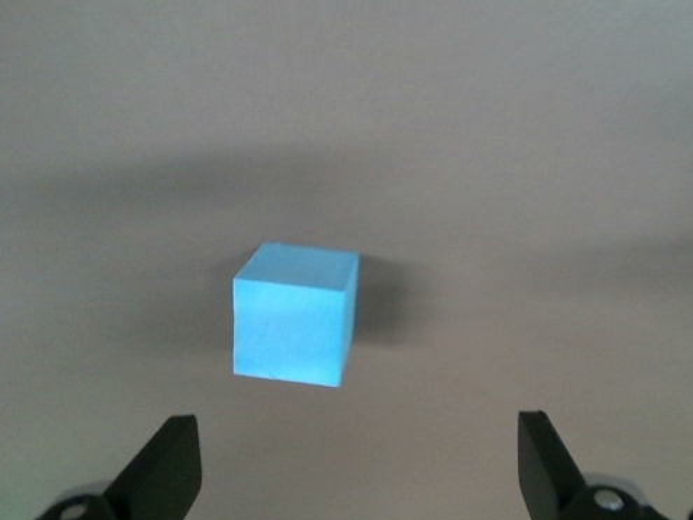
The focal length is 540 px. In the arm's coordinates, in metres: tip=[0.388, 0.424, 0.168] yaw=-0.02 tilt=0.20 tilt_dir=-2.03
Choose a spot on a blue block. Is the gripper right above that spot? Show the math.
Blue block: at (291, 323)
Going straight down, the gripper lands at: (399, 238)
Offset right in the picture ≈ -0.051 m
Offset up in the picture ≈ -0.021 m
Picture right, in the arm's axes = (cos(yaw), sin(yaw)) = (cos(-0.02), sin(-0.02)) = (1.000, -0.020)
Picture up, in the arm's axes = (-sin(yaw), cos(yaw)) = (0.020, 1.000)
Move = offset right × picture right + offset up × picture up = -0.051 × (1.000, -0.020) + (-0.021) × (0.020, 1.000) = (-0.051, -0.020) m
Target = tip + move = (0.388, 0.424) + (-0.051, -0.020) = (0.337, 0.404) m
Length of the move = √((-0.051)² + (-0.020)²) = 0.055 m
Lined up (within 0.02 m)? 0.055 ≥ 0.02, so no
